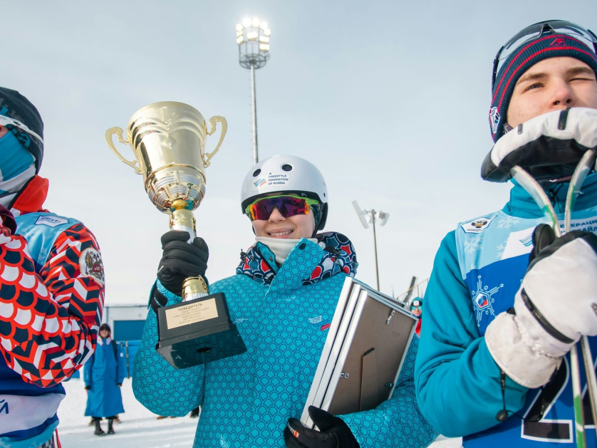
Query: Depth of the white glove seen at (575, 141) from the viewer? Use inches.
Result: Depth: 25.4 in.
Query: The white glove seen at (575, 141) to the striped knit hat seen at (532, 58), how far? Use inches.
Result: About 9.8 in, straight-line.
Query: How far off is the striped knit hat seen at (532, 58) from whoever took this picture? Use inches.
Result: The striped knit hat seen at (532, 58) sits about 32.6 in away.
